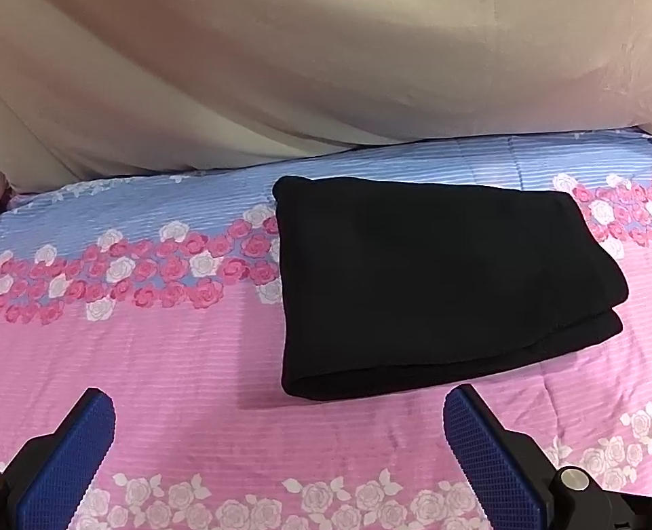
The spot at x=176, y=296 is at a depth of 40.0 centimetres.
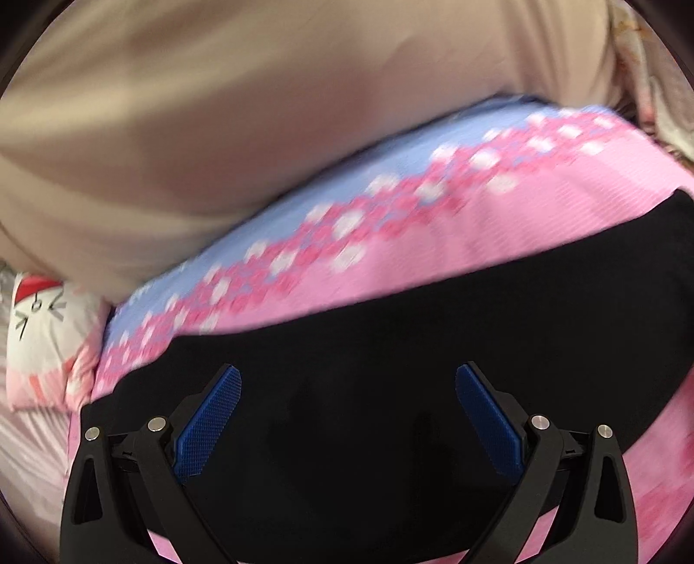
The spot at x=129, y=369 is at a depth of 32.4 centimetres.
